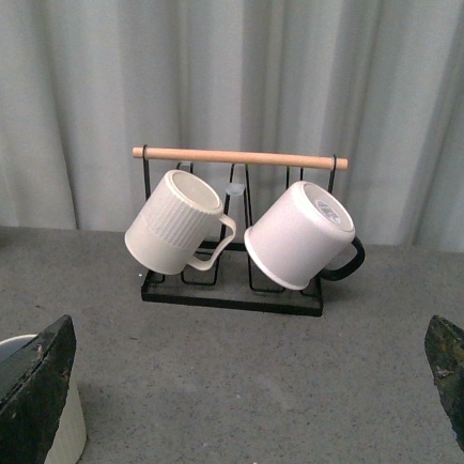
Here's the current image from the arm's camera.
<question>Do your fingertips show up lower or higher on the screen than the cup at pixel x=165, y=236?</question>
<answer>lower</answer>
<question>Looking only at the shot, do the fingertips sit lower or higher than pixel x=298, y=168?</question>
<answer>lower</answer>
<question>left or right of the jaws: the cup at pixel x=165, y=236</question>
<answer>left</answer>
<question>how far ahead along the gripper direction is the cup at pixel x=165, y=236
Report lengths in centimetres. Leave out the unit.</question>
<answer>32.1</answer>
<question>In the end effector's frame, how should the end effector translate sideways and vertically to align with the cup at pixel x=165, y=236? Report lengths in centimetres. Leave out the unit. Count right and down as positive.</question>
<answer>[-5.4, 16.8]</answer>
